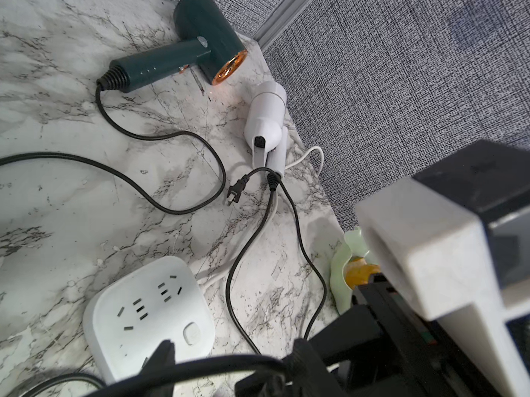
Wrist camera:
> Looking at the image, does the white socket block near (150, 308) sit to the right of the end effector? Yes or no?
No
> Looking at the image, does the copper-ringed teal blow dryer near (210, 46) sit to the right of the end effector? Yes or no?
No
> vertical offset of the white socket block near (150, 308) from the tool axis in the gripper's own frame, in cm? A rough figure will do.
8 cm down
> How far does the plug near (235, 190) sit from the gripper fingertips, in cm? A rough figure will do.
Roughly 27 cm
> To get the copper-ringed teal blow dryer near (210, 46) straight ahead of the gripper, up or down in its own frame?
Up
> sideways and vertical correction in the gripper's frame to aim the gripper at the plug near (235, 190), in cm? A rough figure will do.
1 cm right and 5 cm down
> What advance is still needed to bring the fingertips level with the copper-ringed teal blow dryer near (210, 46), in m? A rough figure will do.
Roughly 0.37 m
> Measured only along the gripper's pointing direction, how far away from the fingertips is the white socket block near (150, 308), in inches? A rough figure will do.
Roughly 4 in
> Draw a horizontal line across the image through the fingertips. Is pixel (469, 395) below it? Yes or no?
Yes
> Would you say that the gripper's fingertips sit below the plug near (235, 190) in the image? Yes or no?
Yes
